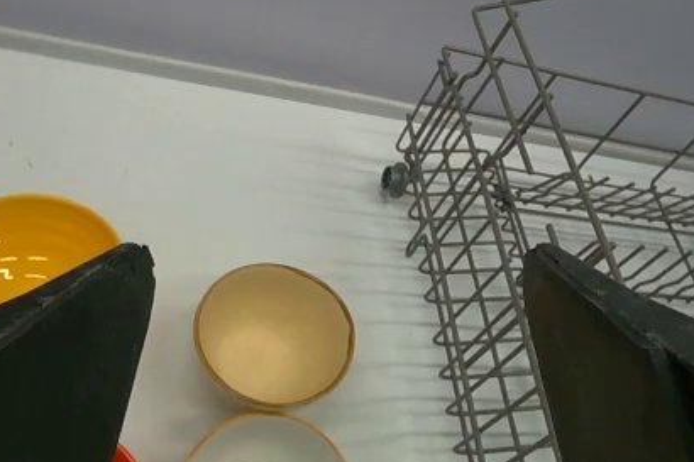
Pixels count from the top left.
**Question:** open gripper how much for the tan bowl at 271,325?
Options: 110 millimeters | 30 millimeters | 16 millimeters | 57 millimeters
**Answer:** 110 millimeters

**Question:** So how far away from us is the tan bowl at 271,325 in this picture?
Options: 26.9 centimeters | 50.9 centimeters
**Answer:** 50.9 centimeters

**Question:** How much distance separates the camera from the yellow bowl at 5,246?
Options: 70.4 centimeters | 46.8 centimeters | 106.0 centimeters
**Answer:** 46.8 centimeters

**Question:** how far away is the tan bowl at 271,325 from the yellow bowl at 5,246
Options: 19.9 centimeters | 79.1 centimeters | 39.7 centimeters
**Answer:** 19.9 centimeters

